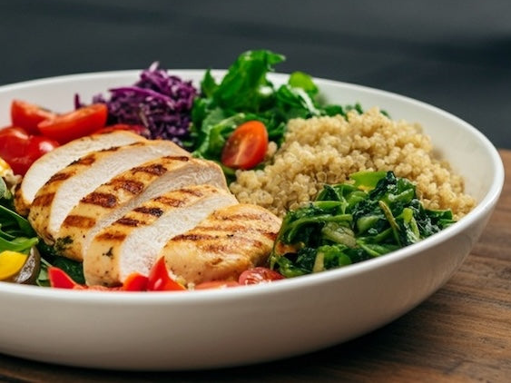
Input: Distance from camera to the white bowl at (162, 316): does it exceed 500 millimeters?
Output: Yes
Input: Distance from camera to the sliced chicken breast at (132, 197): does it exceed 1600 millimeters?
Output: No
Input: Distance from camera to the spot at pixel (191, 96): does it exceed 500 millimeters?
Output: Yes
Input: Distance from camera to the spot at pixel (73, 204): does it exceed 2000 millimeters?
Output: No
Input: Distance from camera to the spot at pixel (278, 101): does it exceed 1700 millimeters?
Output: No
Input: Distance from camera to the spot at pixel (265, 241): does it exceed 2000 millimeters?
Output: No
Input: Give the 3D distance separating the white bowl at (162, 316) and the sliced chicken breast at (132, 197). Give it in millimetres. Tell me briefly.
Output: Around 96 millimeters.
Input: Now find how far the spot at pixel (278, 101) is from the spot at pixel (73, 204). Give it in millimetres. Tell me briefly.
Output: approx 168 millimeters
